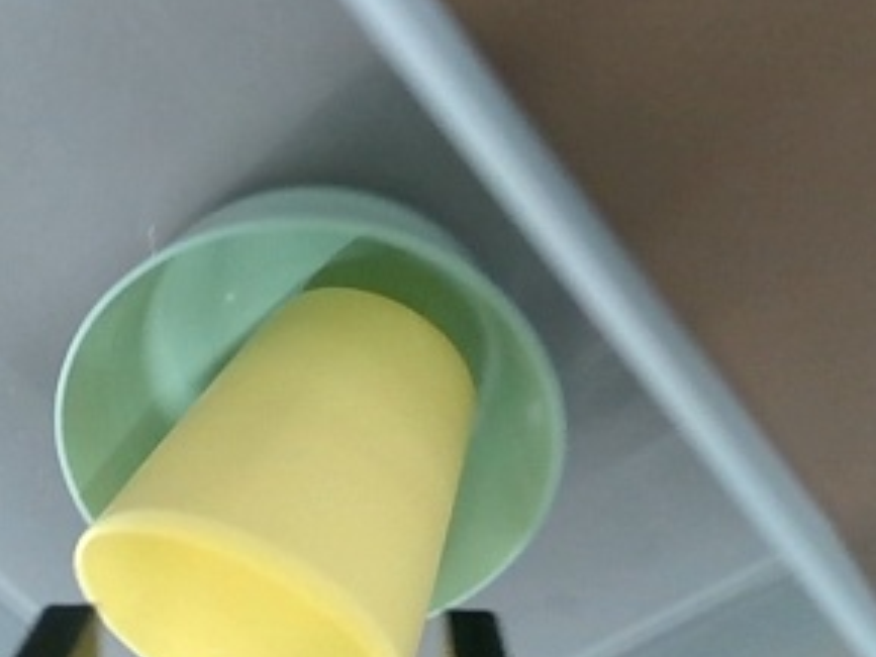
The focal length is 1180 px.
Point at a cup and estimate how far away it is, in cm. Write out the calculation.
Position in the image: (289, 501)
Edge pixels: (148, 457), (443, 547)
Apparent size = sqrt((443 - 148)**2 + (547 - 457)**2) = 308 px
True size ~ 6.2 cm
Depth = focal length * true size / apparent size = 1180 * 6.2 / 308 = 23.8 cm
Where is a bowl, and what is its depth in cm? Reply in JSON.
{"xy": [150, 349], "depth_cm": 31.4}
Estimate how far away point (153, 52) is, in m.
0.29
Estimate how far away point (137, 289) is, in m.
0.29
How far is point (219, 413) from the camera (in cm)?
24.2
